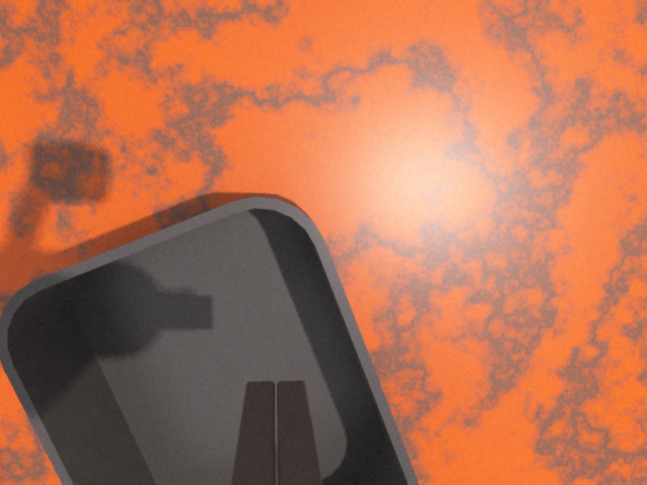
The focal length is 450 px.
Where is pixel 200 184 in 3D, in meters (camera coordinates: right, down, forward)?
(-0.070, -0.033, 0.251)

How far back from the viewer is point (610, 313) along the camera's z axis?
11.23 inches

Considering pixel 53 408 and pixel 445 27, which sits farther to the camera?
pixel 445 27

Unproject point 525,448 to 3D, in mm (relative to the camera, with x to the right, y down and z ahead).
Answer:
(125, 129, 292)

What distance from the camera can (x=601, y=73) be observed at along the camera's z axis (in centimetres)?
26.5

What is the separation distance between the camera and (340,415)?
0.900 ft

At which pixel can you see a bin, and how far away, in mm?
(190, 350), 260 mm

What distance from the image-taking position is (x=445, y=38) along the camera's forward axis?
25.4 centimetres

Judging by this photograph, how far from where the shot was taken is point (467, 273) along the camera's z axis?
0.896 ft

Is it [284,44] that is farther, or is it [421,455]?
[421,455]

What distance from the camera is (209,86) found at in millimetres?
244

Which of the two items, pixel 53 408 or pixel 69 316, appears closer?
pixel 53 408

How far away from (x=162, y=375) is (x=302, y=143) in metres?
0.16

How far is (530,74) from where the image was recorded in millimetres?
261

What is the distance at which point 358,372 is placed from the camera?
27.2 cm

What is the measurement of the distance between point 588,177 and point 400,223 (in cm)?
11.1

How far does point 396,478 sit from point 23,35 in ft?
1.02

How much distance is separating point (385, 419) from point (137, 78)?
0.22 m
